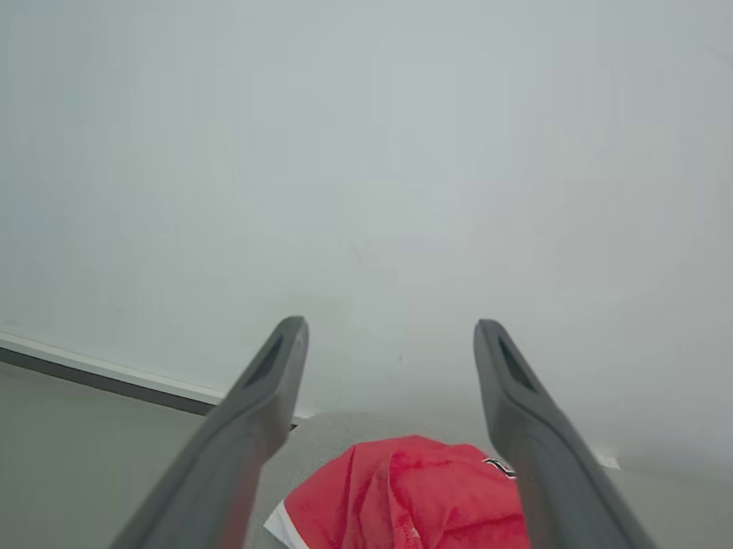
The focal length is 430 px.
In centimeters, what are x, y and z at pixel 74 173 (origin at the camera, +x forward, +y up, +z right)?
(67.5, 15.2, -44.3)

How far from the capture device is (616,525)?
0.178 feet

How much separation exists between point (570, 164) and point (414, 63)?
233 mm

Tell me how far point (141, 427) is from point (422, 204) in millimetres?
681

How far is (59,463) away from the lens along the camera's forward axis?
2.362 ft

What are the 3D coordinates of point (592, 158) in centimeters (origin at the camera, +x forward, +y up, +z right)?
(52.7, 14.8, 28.7)

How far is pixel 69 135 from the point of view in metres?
0.65

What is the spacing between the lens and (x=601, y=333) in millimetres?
614

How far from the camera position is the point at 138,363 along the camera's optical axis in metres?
0.81

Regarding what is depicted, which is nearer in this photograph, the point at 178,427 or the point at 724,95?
the point at 724,95

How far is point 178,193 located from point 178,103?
0.413 feet

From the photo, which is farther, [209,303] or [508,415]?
[209,303]

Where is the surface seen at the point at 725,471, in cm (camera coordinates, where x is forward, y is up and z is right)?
(66.7, -34.8, 63.6)

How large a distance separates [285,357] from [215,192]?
601mm

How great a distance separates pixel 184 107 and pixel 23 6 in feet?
0.81

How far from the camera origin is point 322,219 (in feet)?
2.07

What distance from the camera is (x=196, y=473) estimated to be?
67 millimetres

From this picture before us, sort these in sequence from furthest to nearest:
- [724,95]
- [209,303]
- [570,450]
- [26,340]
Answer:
[26,340]
[209,303]
[724,95]
[570,450]

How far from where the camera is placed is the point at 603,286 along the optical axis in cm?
58.6

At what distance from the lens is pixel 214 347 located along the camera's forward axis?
75.8cm

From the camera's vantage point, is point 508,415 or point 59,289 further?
point 59,289

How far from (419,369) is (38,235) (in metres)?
0.67

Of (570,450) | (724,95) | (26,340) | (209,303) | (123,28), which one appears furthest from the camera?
(26,340)
